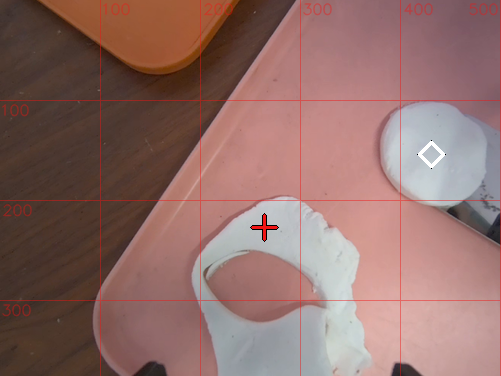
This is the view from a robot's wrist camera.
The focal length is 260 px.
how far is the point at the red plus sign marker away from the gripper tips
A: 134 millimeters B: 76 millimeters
B
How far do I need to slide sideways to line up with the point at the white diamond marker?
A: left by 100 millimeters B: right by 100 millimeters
B
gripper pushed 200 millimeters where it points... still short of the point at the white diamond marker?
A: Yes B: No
B
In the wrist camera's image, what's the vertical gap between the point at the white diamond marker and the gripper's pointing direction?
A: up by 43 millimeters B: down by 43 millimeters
A
